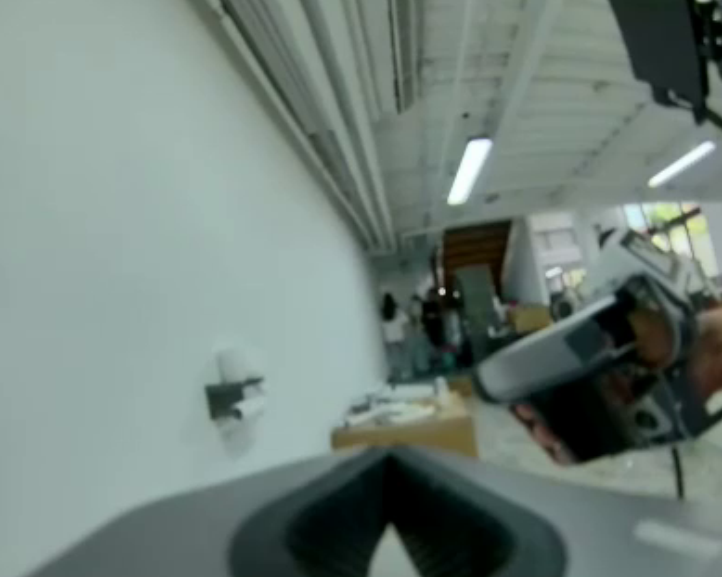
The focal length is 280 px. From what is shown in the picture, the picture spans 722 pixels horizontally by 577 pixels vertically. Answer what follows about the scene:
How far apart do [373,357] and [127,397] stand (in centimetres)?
292.9

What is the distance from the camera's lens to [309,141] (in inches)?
67.45

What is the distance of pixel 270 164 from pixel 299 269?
57.9cm

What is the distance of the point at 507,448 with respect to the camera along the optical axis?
190.4cm

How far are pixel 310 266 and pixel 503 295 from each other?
4393mm

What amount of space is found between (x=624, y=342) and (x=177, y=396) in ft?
2.525

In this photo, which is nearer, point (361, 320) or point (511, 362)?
point (511, 362)

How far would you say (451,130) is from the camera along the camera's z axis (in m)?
2.044

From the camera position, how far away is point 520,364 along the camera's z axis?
123mm

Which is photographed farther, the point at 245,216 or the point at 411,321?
the point at 411,321

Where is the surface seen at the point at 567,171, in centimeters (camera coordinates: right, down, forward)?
(255.5, -153.5, 289.9)

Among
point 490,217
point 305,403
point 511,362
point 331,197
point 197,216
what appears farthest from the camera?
point 490,217

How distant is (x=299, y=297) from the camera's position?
146.3 centimetres

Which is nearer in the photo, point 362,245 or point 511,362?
point 511,362

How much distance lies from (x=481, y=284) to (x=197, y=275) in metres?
3.804

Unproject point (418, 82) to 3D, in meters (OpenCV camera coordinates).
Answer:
(0.364, -1.404, 1.657)

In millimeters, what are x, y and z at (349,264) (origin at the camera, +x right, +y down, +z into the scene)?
(-117, -252, 2908)

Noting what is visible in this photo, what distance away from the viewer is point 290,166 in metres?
1.669

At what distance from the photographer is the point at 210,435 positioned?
63.7 centimetres

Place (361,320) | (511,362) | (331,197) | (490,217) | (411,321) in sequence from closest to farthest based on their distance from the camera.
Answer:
(511,362) → (331,197) → (361,320) → (490,217) → (411,321)

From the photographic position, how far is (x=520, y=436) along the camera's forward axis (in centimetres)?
202.0

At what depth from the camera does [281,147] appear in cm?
155.1

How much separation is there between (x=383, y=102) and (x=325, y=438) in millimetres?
2032
